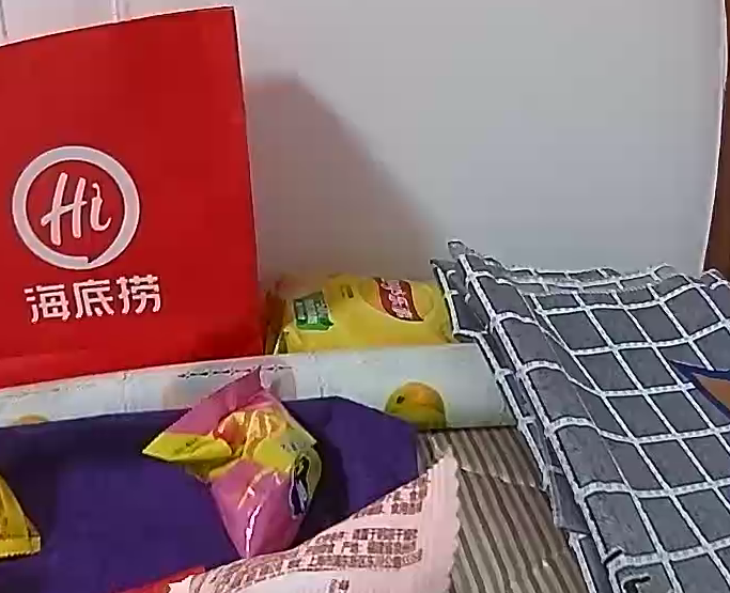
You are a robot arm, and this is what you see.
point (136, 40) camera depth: 352 millimeters
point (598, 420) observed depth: 377 millimeters
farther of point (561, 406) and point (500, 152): point (500, 152)
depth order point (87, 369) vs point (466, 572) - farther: point (87, 369)
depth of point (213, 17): 351 millimeters
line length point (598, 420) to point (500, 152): 271 millimeters
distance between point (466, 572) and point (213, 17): 336 millimeters
